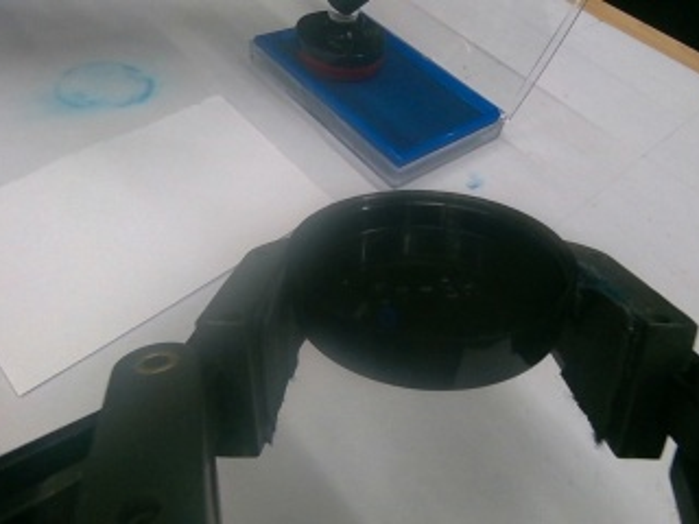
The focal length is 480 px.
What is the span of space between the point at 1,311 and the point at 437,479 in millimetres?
169

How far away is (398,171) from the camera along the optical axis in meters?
0.23

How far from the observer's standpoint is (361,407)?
0.17m

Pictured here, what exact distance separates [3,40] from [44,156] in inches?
4.28

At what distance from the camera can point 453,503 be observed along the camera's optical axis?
154mm

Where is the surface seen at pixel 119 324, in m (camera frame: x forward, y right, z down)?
(0.184, -0.086, 0.023)

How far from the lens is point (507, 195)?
250 millimetres

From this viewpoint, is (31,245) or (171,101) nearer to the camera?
(31,245)

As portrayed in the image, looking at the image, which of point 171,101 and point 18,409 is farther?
point 171,101

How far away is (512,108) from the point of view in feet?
0.98

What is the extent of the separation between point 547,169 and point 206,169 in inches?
7.36

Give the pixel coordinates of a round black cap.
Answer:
(429, 289)

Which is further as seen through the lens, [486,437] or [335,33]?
[335,33]

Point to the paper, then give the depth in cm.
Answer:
(119, 230), 21.1 cm

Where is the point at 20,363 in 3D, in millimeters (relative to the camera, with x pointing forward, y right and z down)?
(171, -113, 35)

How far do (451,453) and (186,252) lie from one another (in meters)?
0.13

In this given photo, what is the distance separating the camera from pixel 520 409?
0.18 m

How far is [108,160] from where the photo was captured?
0.773ft

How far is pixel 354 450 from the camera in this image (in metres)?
0.16
